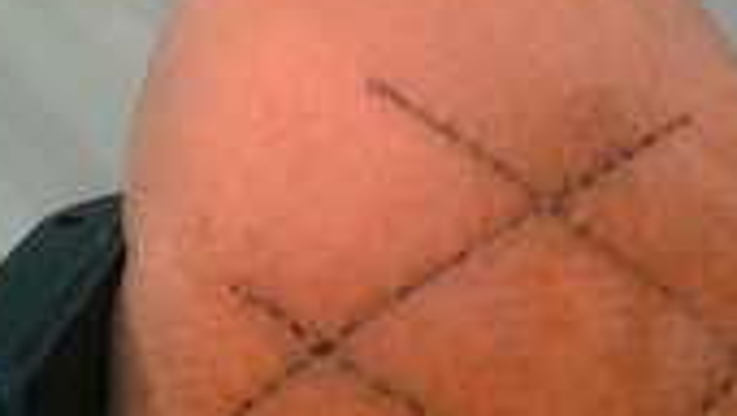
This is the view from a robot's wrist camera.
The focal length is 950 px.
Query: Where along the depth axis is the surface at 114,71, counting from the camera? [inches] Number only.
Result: 9.2
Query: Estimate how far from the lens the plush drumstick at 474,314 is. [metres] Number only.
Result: 0.070
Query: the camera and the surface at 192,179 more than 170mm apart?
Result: No
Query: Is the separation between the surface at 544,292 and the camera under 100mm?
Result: Yes
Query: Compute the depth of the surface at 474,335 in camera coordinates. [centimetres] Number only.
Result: 7.0
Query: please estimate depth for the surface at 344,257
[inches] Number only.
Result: 2.8
